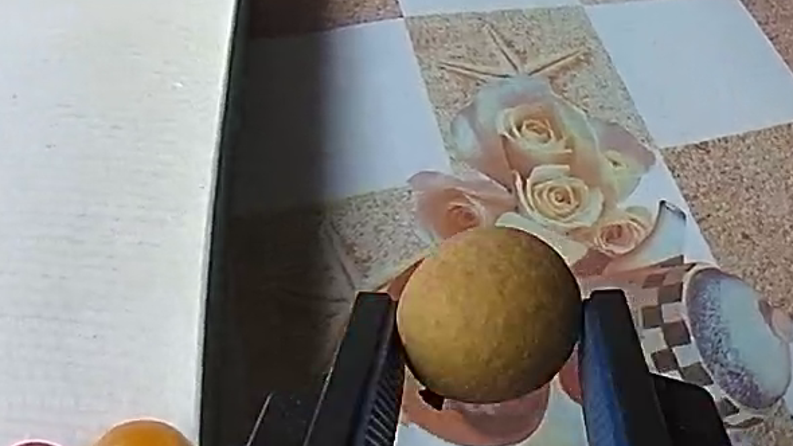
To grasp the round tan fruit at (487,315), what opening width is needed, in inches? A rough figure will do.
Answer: 1 inch
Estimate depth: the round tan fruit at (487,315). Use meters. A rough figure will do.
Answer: 0.11 meters
